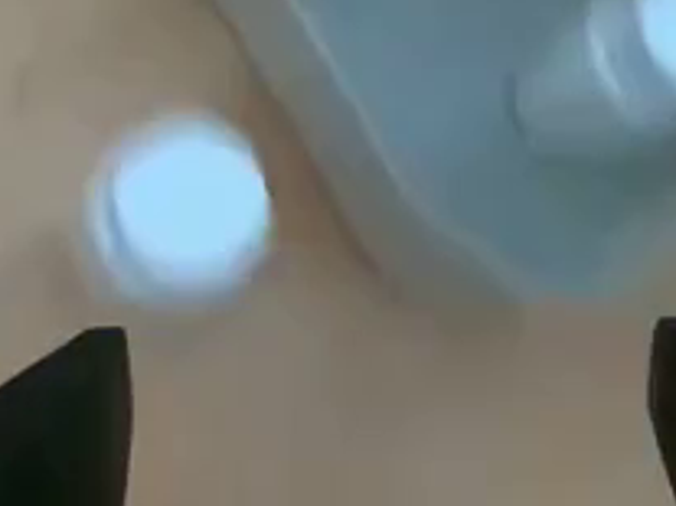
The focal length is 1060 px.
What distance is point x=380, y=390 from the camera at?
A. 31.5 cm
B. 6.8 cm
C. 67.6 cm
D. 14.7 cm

A

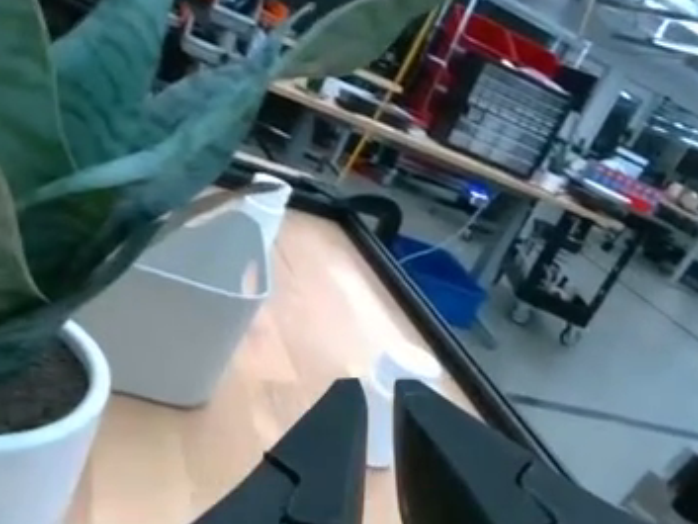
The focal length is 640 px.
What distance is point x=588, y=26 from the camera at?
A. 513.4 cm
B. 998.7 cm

A

